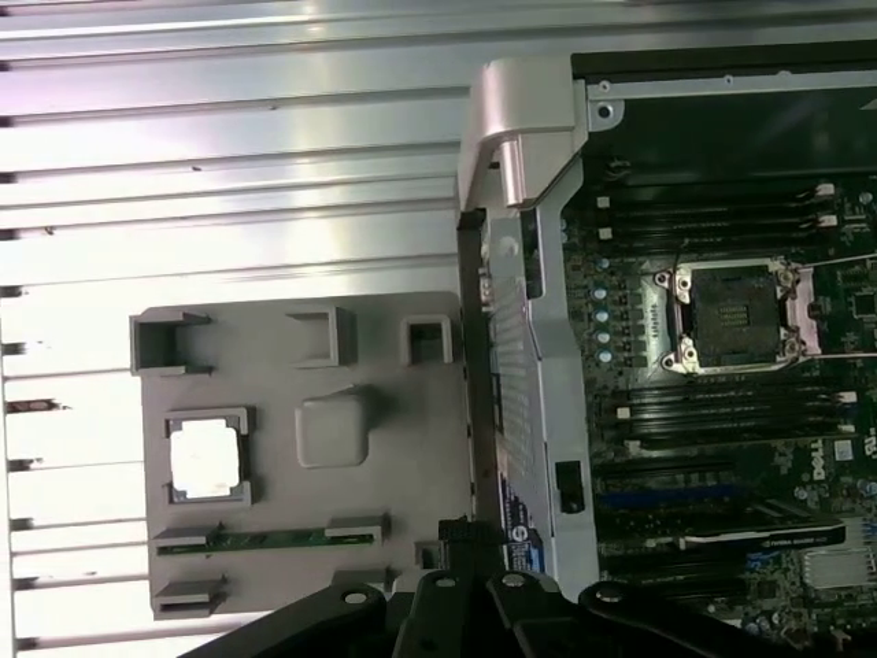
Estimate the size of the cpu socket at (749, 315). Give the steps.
Actual size: about 9.1 cm
Endpoints: (668, 321), (807, 311)
Apparent size = sqrt((807 - 668)^2 + (321 - 311)^2) = 139 px
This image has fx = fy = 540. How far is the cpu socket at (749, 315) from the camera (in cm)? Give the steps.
Distance from the camera = focal length * actual size / apparent size = 540 * 9.1 / 139 = 35.4 cm
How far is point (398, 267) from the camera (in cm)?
37.7
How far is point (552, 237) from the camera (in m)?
0.225
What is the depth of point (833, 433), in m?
0.351
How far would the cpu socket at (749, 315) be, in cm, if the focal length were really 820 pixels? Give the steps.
Distance from the camera = focal length * actual size / apparent size = 820 * 9.1 / 139 = 53.7 cm
